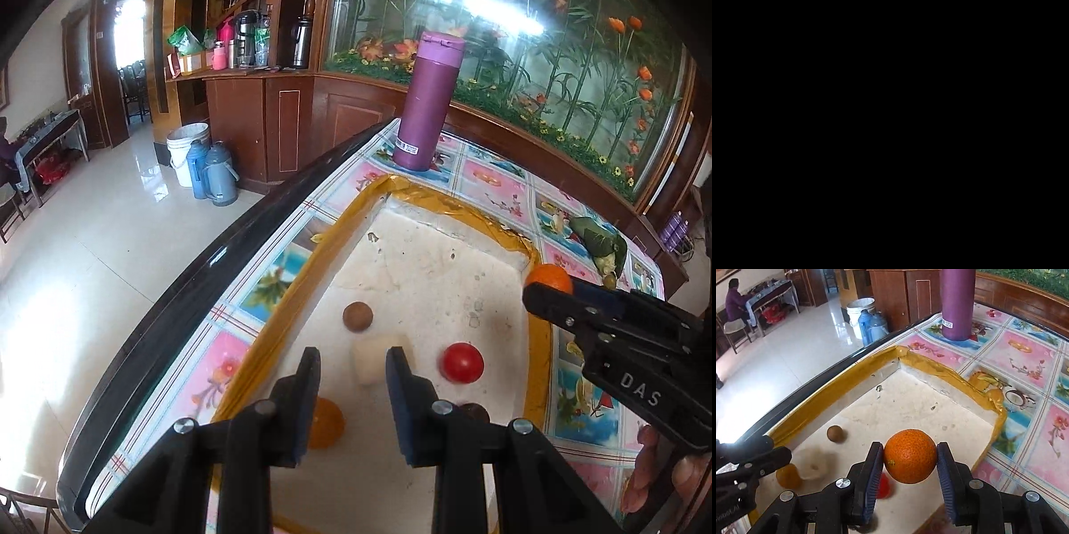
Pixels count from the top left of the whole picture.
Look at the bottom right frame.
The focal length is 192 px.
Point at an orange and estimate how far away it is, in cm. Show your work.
Pixel: (910, 456)
Edges: (884, 459), (936, 453)
Size in pixels = √((936 − 884)² + (459 − 453)²) = 52 px
Real size ≈ 3.0 cm
Distance = focal length × real size / size in pixels = 192 × 3.0 / 52 = 11.1 cm
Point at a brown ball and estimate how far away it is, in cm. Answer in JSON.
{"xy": [834, 433], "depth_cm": 21.5}
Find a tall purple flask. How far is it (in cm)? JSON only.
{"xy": [957, 286], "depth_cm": 29.2}
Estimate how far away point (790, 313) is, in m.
3.065
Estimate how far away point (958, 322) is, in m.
0.341
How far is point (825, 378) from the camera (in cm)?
31.1
